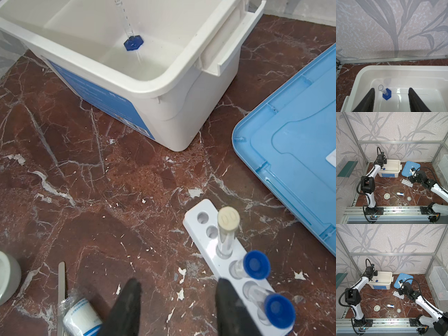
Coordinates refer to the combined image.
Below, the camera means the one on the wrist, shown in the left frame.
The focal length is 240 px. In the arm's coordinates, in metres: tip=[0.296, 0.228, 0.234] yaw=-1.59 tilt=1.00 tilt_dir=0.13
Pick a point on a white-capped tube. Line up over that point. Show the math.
White-capped tube: pixel (228, 223)
Going straight down, the gripper lands at: (213, 294)
Gap right in the picture ≈ 0.025 m
Gap up in the picture ≈ 0.038 m
Picture right, in the arm's axes = (cos(yaw), sin(yaw)) = (cos(-1.59), sin(-1.59)) = (-0.019, -1.000)
Picture up, in the arm's axes = (-sin(yaw), cos(yaw)) = (1.000, -0.019)
Move = gap right · picture right + gap up · picture up = 0.025 · (-0.019, -1.000) + 0.038 · (1.000, -0.019) = (0.038, -0.026) m
Goal = tip + move = (0.296, 0.228) + (0.038, -0.026) = (0.334, 0.202) m
Distance to move = √(0.038² + (-0.026)²) = 0.046 m
Lined up already (within 0.02 m)? 0.046 ≥ 0.02, so no
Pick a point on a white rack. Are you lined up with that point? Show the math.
White rack: pixel (213, 255)
Going straight down, the gripper lands at: (213, 294)
Gap right in the picture ≈ 0.006 m
Gap up in the picture ≈ 0.034 m
Picture right, in the arm's axes = (cos(yaw), sin(yaw)) = (cos(-1.59), sin(-1.59)) = (-0.019, -1.000)
Picture up, in the arm's axes = (-sin(yaw), cos(yaw)) = (1.000, -0.019)
Move = gap right · picture right + gap up · picture up = 0.006 · (-0.019, -1.000) + 0.034 · (1.000, -0.019) = (0.034, -0.007) m
Goal = tip + move = (0.296, 0.228) + (0.034, -0.007) = (0.330, 0.221) m
Distance to move = √(0.034² + (-0.007)²) = 0.035 m
Lined up (within 0.02 m)? 0.035 ≥ 0.02, so no
